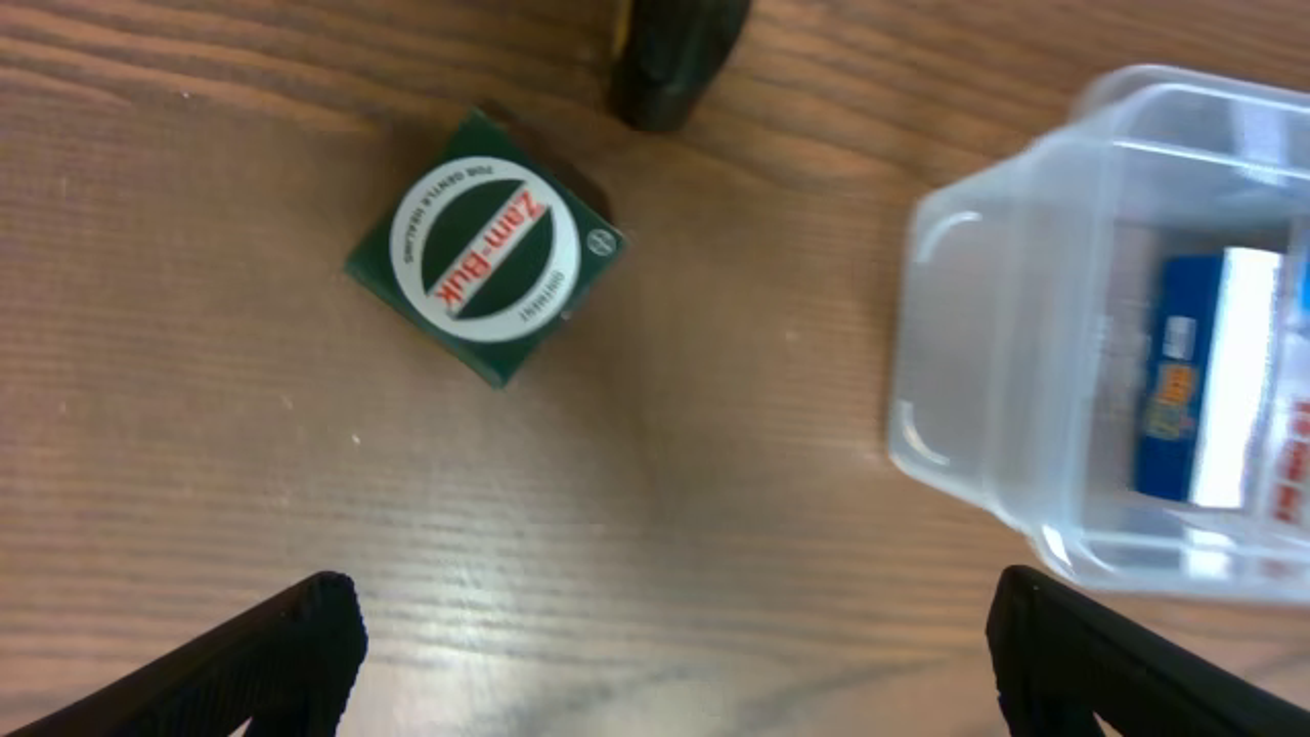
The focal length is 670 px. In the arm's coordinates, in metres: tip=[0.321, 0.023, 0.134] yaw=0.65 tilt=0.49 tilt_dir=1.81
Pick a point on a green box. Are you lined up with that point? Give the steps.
Green box: at (484, 256)
Going straight down, the gripper lands at: (572, 460)
Offset right in the picture ≈ -0.030 m
Offset up in the picture ≈ 0.067 m
Picture right, in the arm's axes = (cos(yaw), sin(yaw)) = (cos(0.65), sin(0.65)) = (0.796, 0.605)
Picture up, in the arm's axes = (-sin(yaw), cos(yaw)) = (-0.605, 0.796)
Move = offset right × picture right + offset up × picture up = -0.030 × (0.796, 0.605) + 0.067 × (-0.605, 0.796) = (-0.064, 0.035) m
Goal = tip + move = (0.321, 0.023) + (-0.064, 0.035) = (0.257, 0.058) m
Length of the move = √((-0.064)² + 0.035²) = 0.073 m
Lined up (within 0.02 m)? 0.073 ≥ 0.02, so no
